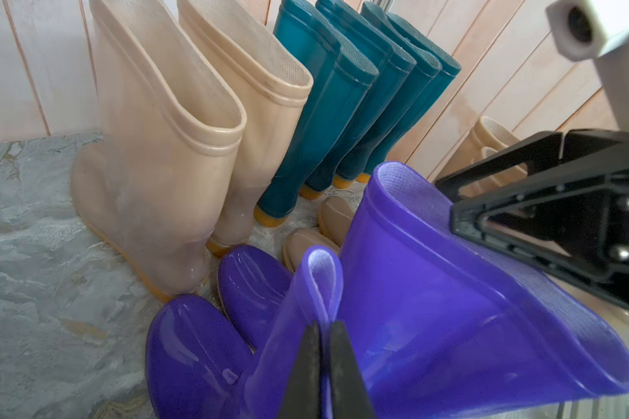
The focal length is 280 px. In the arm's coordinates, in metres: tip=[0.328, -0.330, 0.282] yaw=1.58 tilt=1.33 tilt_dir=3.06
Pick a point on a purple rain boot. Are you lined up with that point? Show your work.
Purple rain boot: at (253, 278)
Going straight down, the gripper lands: below the image
Gap right in the image ≈ -0.011 m
Gap up in the image ≈ 0.129 m
Image right, in the arm's axes = (cos(yaw), sin(yaw)) = (cos(1.58), sin(1.58)) = (-0.009, 1.000)
Image up, in the arm's axes = (-sin(yaw), cos(yaw)) = (-1.000, -0.009)
Move = gap right × image right + gap up × image up = -0.011 × (-0.009, 1.000) + 0.129 × (-1.000, -0.009) = (-0.129, -0.012) m
New position = tip + move = (0.328, -0.330) + (-0.129, -0.012) = (0.199, -0.342) m
Length of the move = √((-0.129)² + (-0.012)²) = 0.130 m
Lined up (within 0.02 m)? 0.130 ≥ 0.02, so no
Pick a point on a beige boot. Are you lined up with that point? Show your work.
Beige boot: at (151, 179)
Going straight down, the gripper lands: below the image
Gap right in the image ≈ -0.107 m
Gap up in the image ≈ 0.115 m
Image right, in the arm's axes = (cos(yaw), sin(yaw)) = (cos(1.58), sin(1.58)) = (-0.009, 1.000)
Image up, in the arm's axes = (-sin(yaw), cos(yaw)) = (-1.000, -0.009)
Move = gap right × image right + gap up × image up = -0.107 × (-0.009, 1.000) + 0.115 × (-1.000, -0.009) = (-0.114, -0.108) m
New position = tip + move = (0.328, -0.330) + (-0.114, -0.108) = (0.214, -0.438) m
Length of the move = √((-0.114)² + (-0.108)²) = 0.157 m
Lined up (within 0.02 m)? 0.157 ≥ 0.02, so no
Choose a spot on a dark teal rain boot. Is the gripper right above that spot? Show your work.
Dark teal rain boot: at (344, 73)
Going straight down, the gripper lands: below the image
Gap right in the image ≈ 0.023 m
Gap up in the image ≈ 0.233 m
Image right, in the arm's axes = (cos(yaw), sin(yaw)) = (cos(1.58), sin(1.58)) = (-0.009, 1.000)
Image up, in the arm's axes = (-sin(yaw), cos(yaw)) = (-1.000, -0.009)
Move = gap right × image right + gap up × image up = 0.023 × (-0.009, 1.000) + 0.233 × (-1.000, -0.009) = (-0.233, 0.021) m
New position = tip + move = (0.328, -0.330) + (-0.233, 0.021) = (0.095, -0.309) m
Length of the move = √((-0.233)² + 0.021²) = 0.234 m
Lined up (within 0.02 m)? 0.234 ≥ 0.02, so no
